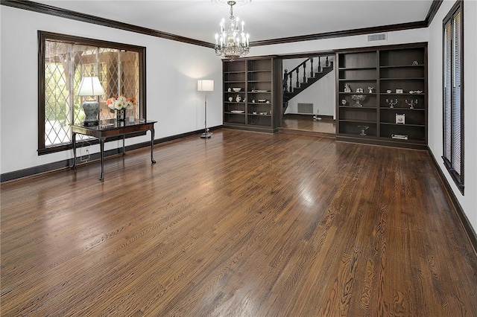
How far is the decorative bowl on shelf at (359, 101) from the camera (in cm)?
712.5
